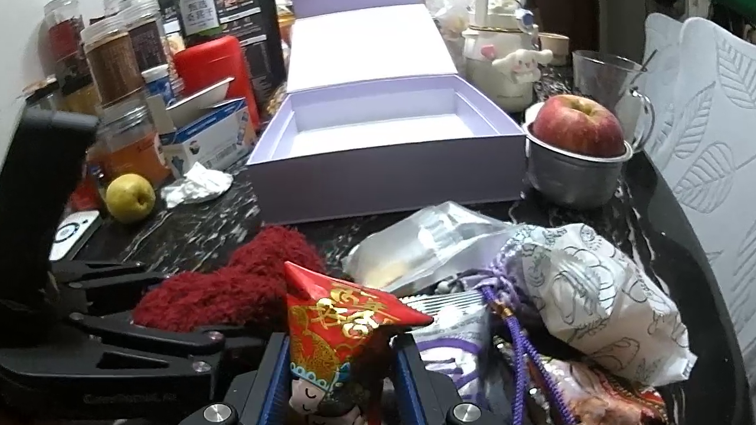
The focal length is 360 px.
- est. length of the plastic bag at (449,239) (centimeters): 8.1
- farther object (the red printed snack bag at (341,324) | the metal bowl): metal bowl
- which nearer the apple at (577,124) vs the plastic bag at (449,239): plastic bag
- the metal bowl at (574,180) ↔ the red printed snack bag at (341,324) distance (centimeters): 22.3
